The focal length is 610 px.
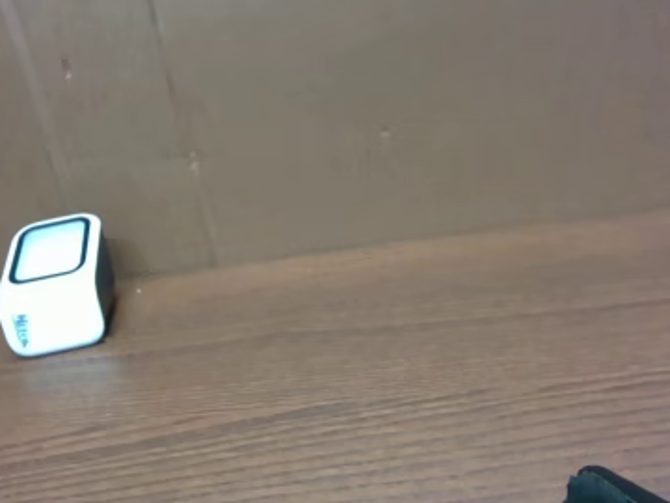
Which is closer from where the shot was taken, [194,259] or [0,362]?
[0,362]

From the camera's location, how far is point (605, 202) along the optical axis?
62.2 centimetres

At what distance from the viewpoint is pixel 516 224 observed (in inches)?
24.90

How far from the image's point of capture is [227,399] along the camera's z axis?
0.43 m

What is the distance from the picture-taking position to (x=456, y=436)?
1.196ft

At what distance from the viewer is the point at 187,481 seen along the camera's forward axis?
0.36 meters

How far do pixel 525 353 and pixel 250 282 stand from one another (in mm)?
278

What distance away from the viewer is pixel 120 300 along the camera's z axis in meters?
0.61

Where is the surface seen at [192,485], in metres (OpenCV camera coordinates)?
(-0.086, 0.141, 0.352)

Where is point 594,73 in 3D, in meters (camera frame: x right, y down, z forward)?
(0.233, -0.160, 0.573)

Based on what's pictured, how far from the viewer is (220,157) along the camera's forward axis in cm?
60.6

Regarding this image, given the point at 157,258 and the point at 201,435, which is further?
the point at 157,258

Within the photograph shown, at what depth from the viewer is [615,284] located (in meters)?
0.50

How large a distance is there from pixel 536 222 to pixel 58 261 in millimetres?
467

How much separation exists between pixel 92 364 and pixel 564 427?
366 millimetres

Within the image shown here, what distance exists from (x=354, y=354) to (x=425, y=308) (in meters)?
0.08

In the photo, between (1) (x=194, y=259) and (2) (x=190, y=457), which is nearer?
(2) (x=190, y=457)
